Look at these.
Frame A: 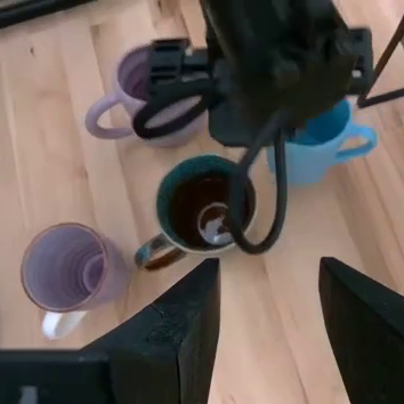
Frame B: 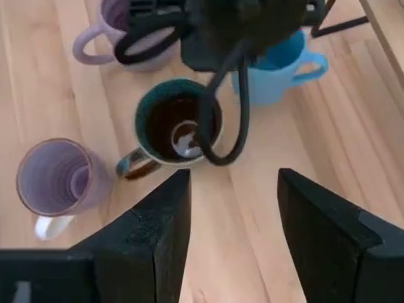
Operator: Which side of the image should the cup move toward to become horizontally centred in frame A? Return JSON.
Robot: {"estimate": "right"}
